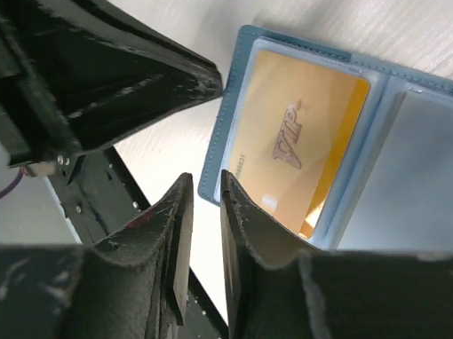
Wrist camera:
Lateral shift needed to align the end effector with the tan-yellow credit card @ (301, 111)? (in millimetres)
45 to the right
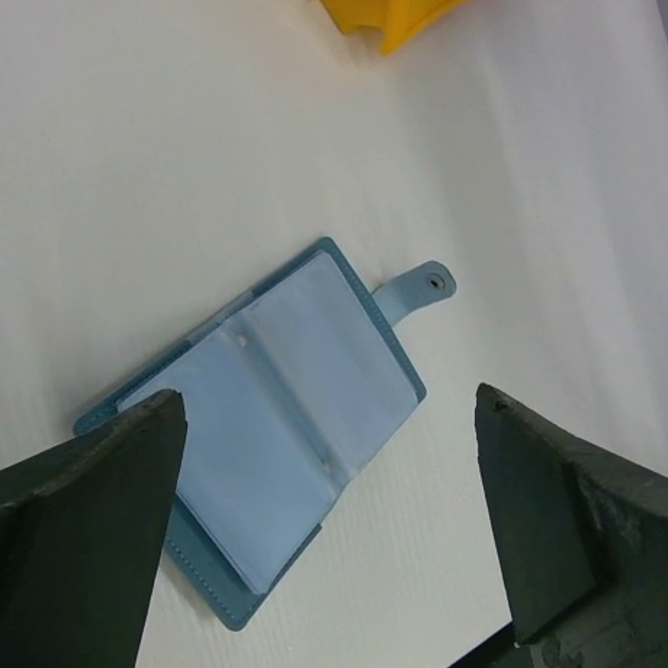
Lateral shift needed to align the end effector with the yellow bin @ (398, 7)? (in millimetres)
36 to the right
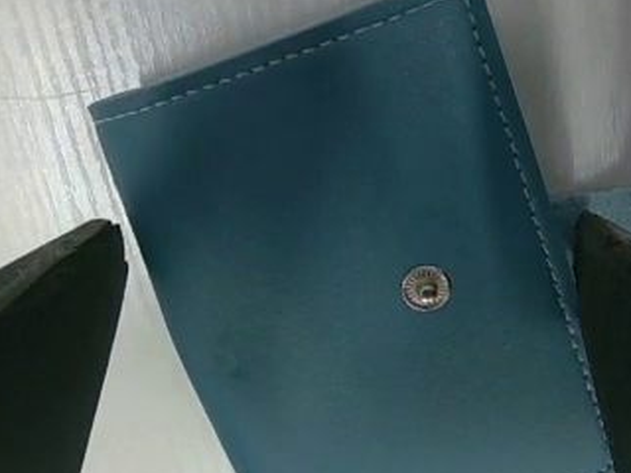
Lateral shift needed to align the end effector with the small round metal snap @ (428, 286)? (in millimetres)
15 to the right
